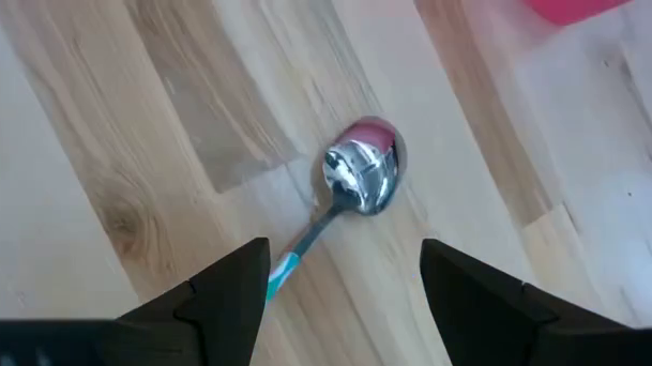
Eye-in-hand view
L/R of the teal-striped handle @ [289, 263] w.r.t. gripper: left
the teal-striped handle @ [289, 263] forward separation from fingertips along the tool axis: 0.030 m
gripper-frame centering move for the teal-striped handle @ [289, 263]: left 0.021 m and down 0.023 m
